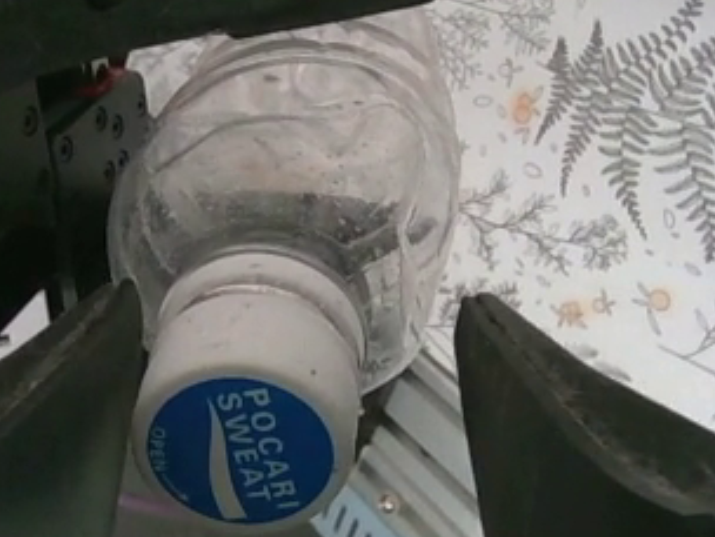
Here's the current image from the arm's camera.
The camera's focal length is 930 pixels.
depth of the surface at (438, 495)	0.476 metres
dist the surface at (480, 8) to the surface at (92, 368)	0.370 metres
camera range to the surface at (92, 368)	0.118 metres
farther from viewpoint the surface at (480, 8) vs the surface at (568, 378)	the surface at (480, 8)
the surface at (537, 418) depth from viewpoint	0.100 metres
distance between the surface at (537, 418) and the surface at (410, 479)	0.400 metres
